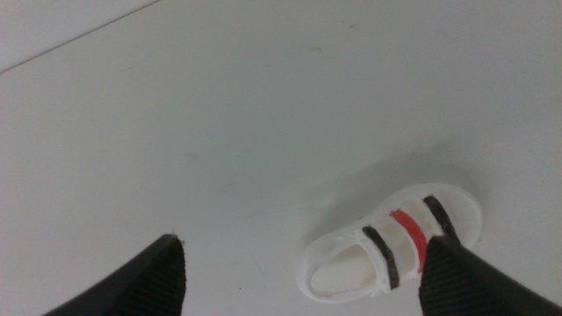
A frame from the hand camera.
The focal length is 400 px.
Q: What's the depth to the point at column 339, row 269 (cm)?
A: 30.1 cm
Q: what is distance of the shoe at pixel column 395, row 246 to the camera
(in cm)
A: 25.3 cm
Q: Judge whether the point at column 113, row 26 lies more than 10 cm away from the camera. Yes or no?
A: yes
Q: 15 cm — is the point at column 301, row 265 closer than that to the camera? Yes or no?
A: no
